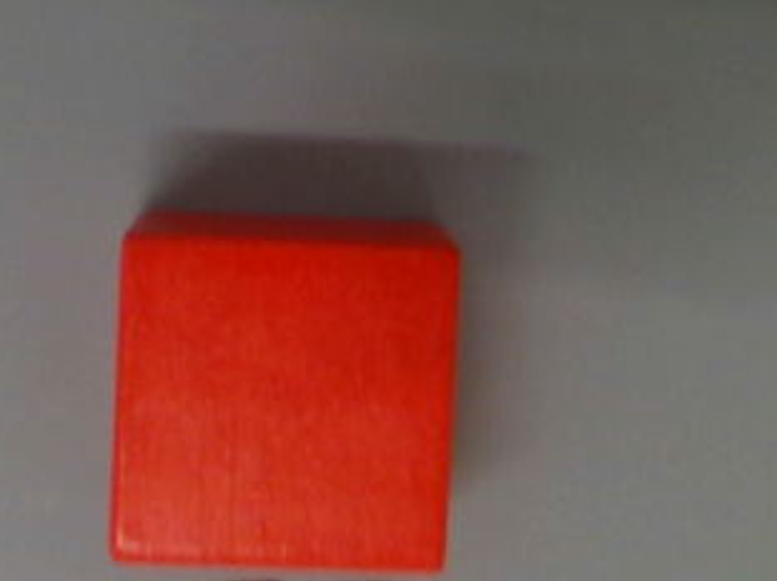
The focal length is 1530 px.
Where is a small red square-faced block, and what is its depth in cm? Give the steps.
Position in the image: (286, 344)
Edges: (119, 386), (452, 399)
Size in the image = sqrt((452 - 119)**2 + (399 - 386)**2) = 333 px
Physical size ~ 4.3 cm
Depth = focal length * physical size / size in the image = 1530 * 4.3 / 333 = 19.8 cm
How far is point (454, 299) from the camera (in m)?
0.20
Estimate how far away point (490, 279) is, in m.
0.22
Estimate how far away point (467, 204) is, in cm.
21.8
